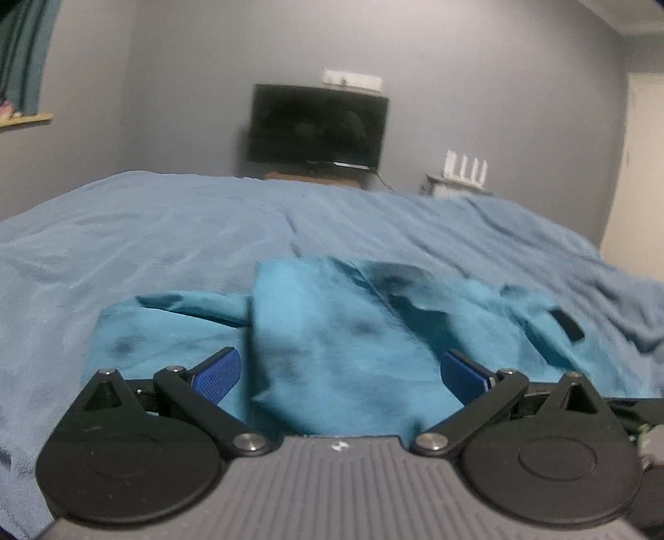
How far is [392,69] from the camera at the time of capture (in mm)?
1785

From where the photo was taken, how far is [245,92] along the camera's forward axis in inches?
72.56

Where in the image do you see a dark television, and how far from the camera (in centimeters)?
(317, 125), 182.5 centimeters

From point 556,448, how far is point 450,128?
91.70 inches

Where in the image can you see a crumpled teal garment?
(332,332)

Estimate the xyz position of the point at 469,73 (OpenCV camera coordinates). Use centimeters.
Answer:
(97.9, -150.9, 175.9)

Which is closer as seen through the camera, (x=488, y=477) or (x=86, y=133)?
(x=488, y=477)

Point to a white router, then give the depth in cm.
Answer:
[465,168], 203.8 cm

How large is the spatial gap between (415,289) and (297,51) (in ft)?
7.144

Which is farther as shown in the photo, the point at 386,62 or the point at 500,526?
the point at 386,62

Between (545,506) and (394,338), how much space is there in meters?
0.227

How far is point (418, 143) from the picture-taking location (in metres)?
1.988

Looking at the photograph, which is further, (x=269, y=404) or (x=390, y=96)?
(x=390, y=96)

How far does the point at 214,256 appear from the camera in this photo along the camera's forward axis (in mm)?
410

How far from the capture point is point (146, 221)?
19.53 inches

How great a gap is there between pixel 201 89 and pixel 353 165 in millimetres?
1253

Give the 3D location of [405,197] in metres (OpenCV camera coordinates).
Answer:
(0.237, -0.285, 1.009)

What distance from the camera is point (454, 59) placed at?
5.653ft

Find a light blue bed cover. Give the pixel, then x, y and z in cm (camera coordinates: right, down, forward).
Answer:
[165, 232], at (-27.6, -8.2, 46.1)

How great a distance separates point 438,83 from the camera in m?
1.808

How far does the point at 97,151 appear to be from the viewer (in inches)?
64.97
